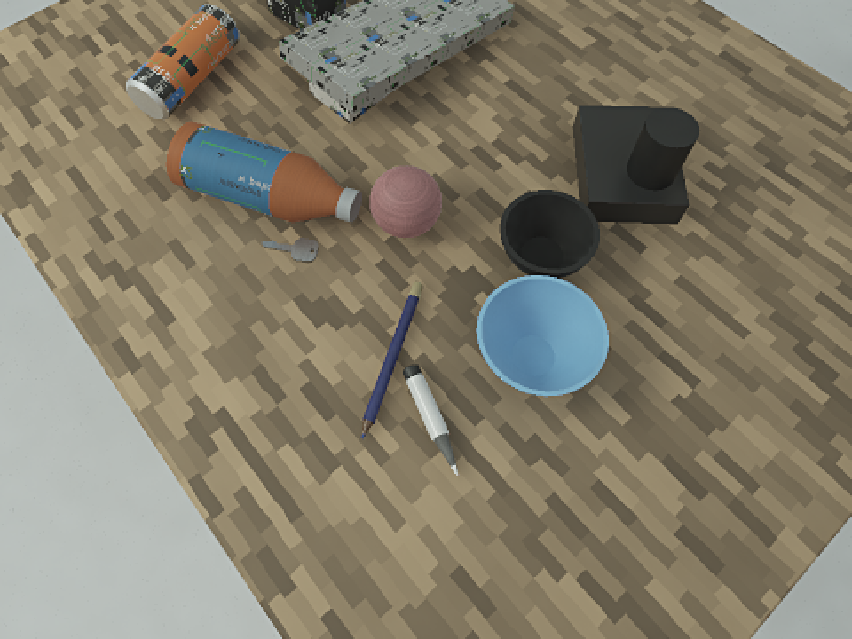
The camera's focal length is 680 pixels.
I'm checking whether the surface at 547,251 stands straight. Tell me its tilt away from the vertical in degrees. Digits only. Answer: 89
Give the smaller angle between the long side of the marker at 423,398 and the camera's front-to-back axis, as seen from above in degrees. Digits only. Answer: 25
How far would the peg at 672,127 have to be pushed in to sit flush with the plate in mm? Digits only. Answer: 62
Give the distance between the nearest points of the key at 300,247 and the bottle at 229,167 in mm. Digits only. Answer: 15
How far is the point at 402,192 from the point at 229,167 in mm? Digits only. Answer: 161
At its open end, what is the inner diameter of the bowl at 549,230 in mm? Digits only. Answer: 77
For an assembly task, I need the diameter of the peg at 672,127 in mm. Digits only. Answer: 45
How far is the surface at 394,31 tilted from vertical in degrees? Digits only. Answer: 80
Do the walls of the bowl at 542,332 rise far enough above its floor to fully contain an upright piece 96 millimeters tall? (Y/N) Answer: N
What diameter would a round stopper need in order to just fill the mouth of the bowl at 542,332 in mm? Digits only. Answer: 96
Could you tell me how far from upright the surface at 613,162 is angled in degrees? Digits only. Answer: 90
